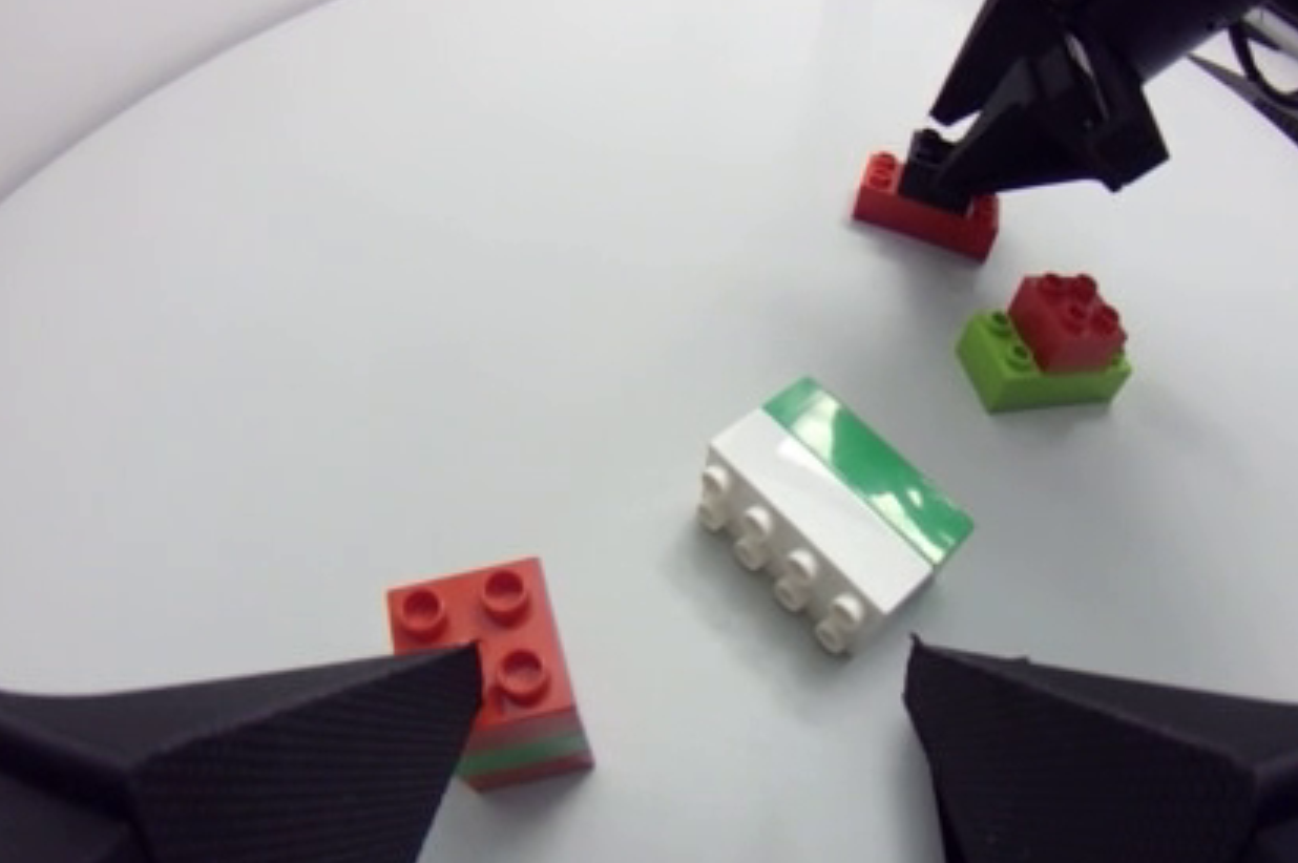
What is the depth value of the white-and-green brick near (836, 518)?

17.4 cm

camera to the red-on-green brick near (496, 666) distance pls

11.9 cm

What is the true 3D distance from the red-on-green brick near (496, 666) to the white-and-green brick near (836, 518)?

9.2 cm

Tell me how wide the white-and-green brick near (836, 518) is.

6.3 cm

